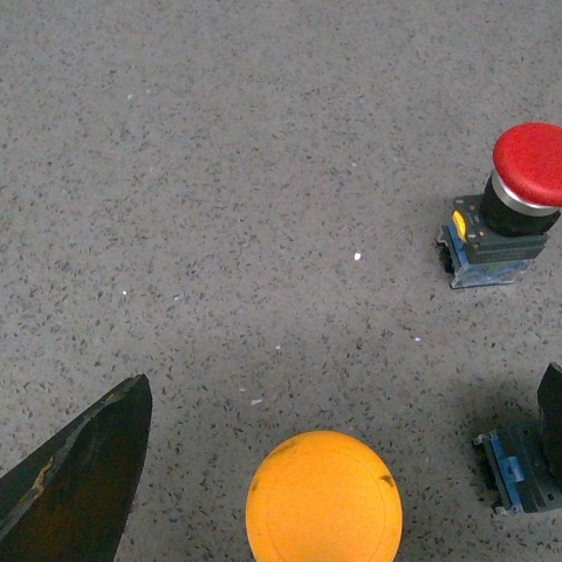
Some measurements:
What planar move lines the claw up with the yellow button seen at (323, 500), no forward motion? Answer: Left by 0.003 m; down by 0.032 m
